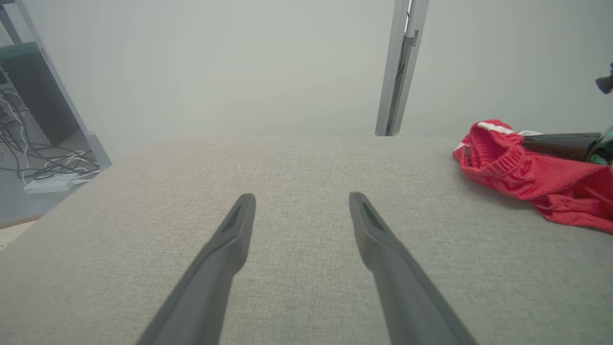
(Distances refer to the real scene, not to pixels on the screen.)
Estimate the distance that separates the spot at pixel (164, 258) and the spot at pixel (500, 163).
32.0 centimeters
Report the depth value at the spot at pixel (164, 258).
19.8 centimeters
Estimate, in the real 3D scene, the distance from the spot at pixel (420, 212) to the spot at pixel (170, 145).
38.3 centimeters
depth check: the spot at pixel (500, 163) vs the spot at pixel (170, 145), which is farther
the spot at pixel (170, 145)
